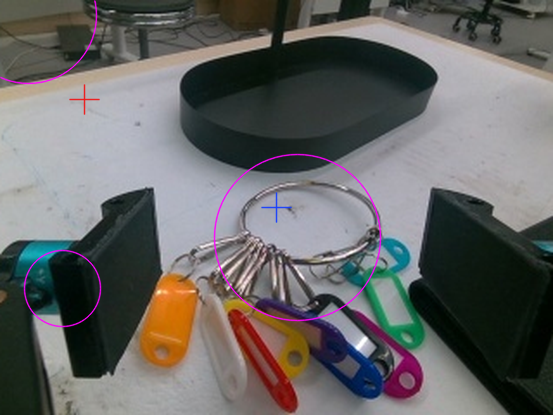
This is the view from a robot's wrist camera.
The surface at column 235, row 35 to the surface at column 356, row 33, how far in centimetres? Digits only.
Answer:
213.8
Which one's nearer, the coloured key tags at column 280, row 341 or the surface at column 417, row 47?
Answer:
coloured key tags at column 280, row 341
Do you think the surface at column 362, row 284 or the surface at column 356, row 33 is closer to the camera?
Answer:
surface at column 362, row 284
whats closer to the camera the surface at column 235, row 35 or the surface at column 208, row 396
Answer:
surface at column 208, row 396
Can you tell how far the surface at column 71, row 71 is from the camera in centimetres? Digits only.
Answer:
178.6
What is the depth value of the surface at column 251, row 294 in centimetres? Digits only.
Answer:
19.3
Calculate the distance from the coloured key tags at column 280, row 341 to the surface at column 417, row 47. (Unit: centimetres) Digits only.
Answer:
55.2
